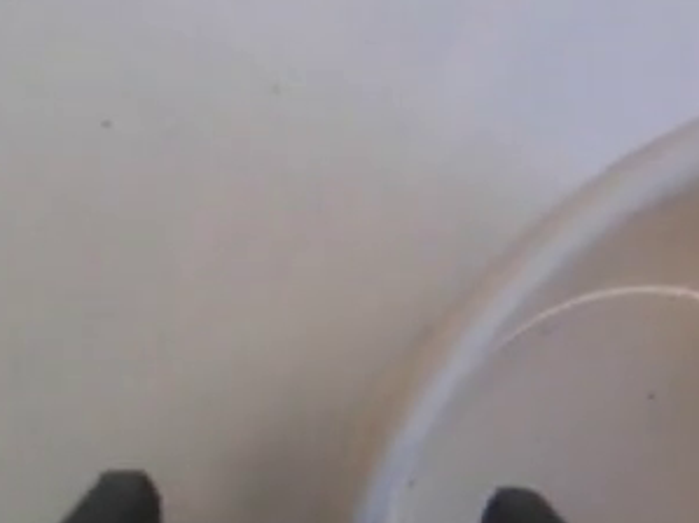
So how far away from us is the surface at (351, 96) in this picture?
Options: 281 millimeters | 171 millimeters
171 millimeters
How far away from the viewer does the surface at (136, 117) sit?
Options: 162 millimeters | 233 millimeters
162 millimeters
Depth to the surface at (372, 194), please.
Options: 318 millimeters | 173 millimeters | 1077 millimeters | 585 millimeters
173 millimeters
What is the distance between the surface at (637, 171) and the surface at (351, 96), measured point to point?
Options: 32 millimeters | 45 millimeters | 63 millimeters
45 millimeters
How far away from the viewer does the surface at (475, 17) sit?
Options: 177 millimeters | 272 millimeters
177 millimeters
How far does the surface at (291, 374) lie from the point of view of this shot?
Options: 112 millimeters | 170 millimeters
170 millimeters
